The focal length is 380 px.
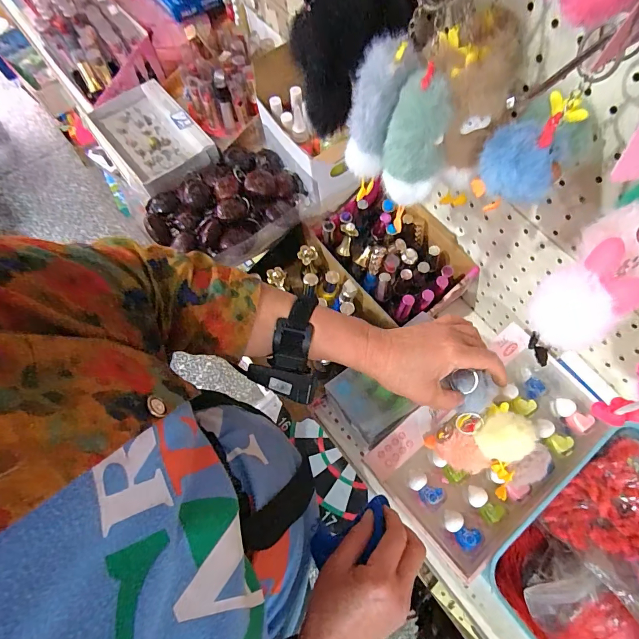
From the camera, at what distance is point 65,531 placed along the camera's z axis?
179 millimetres

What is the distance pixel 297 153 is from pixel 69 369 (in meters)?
0.413

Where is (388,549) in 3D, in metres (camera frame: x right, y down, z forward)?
(0.060, 0.200, 0.310)

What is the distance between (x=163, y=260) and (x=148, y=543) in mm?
222

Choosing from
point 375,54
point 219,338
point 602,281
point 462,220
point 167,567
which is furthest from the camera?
point 462,220

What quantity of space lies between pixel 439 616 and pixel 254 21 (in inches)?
46.37

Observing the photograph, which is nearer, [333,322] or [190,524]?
[190,524]

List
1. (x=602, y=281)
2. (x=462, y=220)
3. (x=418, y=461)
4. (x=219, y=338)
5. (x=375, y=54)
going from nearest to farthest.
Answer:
1. (x=602, y=281)
2. (x=375, y=54)
3. (x=219, y=338)
4. (x=418, y=461)
5. (x=462, y=220)

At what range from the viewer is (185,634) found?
198 mm

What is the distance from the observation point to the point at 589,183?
13.48 inches

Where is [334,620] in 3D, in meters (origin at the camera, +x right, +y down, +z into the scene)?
(0.012, 0.243, 0.283)

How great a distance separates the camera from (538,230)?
41.4 cm

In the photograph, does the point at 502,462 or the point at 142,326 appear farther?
the point at 502,462

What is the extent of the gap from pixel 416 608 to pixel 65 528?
0.894 metres

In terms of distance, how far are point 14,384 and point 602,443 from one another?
541 mm

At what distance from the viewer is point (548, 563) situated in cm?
40.3

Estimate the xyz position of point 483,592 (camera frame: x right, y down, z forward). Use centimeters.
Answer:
(20.7, 34.6, 43.8)

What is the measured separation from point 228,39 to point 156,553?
686 mm

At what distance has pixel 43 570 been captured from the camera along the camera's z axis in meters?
0.166

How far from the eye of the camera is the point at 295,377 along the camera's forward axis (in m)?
0.379

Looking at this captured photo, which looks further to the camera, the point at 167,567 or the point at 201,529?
the point at 201,529

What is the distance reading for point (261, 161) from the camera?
59.5 centimetres

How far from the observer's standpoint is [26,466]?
0.178m
